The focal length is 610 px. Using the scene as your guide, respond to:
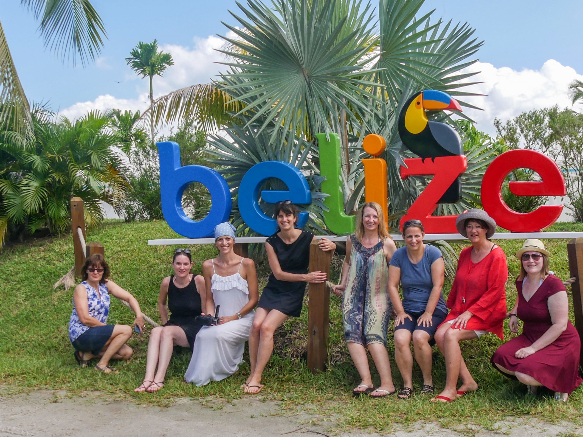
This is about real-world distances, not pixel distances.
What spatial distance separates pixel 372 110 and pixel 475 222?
2683 millimetres

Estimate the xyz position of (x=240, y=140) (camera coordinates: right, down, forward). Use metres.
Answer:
(-0.61, -0.94, 7.58)

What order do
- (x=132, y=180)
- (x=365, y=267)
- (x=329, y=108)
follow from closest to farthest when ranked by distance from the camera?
(x=365, y=267)
(x=329, y=108)
(x=132, y=180)

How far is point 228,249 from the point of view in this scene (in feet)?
19.6

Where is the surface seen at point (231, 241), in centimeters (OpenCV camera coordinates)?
(-57, 23, 597)

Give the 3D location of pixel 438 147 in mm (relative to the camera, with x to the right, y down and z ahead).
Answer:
(1468, -705, 6080)

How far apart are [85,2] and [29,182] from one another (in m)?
3.37

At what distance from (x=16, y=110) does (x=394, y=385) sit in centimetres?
766

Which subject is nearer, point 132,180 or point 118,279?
point 118,279

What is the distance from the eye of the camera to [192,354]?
6.16m

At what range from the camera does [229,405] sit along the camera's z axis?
16.6 ft

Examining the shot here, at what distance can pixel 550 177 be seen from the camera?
17.7 feet

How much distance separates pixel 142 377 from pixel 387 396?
99.2 inches

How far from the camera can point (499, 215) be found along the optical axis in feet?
18.6

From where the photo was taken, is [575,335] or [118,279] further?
[118,279]

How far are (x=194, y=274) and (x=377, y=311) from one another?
10.0ft

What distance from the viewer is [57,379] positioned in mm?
6235

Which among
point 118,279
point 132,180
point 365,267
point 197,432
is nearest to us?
point 197,432

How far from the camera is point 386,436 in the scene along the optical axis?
3.99 meters

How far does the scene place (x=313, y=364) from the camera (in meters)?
5.86

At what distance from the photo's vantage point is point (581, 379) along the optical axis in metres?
4.78

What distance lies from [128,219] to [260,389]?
10586mm

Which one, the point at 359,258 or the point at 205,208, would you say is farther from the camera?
the point at 205,208
